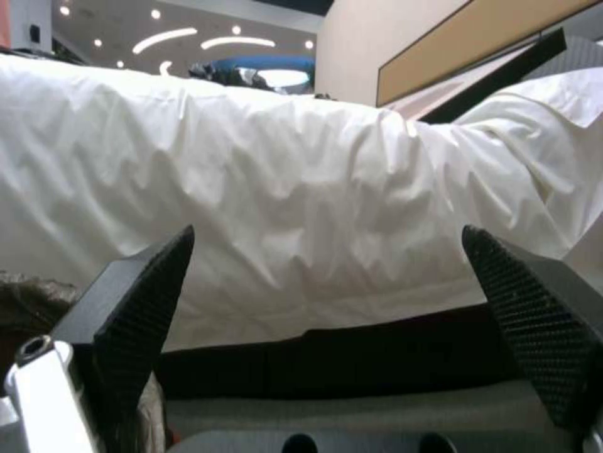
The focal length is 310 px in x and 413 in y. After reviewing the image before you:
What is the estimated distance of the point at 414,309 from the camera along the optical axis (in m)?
0.485

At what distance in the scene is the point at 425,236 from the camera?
469 mm

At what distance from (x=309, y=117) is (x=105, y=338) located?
1.354 ft

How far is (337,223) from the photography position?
44.1 cm

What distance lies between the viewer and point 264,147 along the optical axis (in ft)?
1.401

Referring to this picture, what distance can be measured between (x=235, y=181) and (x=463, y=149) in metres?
0.372

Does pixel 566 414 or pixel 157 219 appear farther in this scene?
pixel 157 219

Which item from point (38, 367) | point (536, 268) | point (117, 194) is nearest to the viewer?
point (38, 367)

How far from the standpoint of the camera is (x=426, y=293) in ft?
1.600

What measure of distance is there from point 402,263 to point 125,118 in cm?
41.7

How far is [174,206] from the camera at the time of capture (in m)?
0.403

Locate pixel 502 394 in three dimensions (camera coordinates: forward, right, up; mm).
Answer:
(496, 327, -207)

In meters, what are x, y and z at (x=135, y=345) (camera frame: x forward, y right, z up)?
(0.083, -0.046, -0.024)

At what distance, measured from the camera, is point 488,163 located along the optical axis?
19.60 inches

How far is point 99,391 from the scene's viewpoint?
0.071 m

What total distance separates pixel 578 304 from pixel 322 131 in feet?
1.302

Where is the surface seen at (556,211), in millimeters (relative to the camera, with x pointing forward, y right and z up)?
(477, 399, 18)

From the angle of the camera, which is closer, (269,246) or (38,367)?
(38,367)

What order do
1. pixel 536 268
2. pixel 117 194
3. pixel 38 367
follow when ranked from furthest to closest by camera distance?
pixel 117 194, pixel 536 268, pixel 38 367

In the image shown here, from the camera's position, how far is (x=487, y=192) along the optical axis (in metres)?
0.481

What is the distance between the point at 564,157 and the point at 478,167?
0.127 metres

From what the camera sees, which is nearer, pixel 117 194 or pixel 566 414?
pixel 566 414
